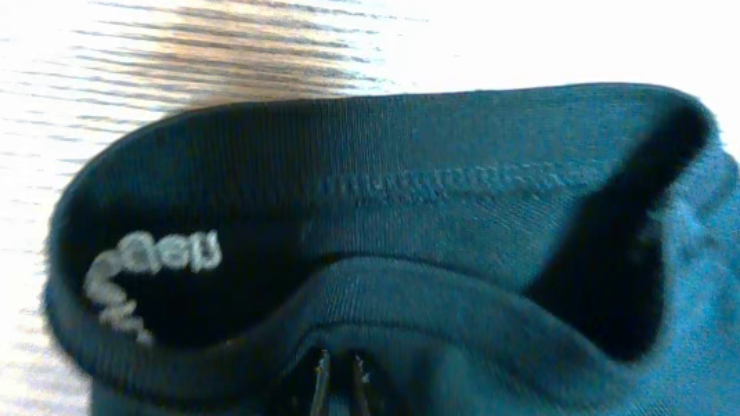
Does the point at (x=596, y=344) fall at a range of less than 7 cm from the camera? No.
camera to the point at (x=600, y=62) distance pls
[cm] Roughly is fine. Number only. 10
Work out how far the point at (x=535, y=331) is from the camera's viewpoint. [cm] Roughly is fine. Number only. 10
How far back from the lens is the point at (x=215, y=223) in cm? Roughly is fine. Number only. 9
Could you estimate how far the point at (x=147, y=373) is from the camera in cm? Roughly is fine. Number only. 9
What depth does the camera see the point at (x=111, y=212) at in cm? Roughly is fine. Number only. 9
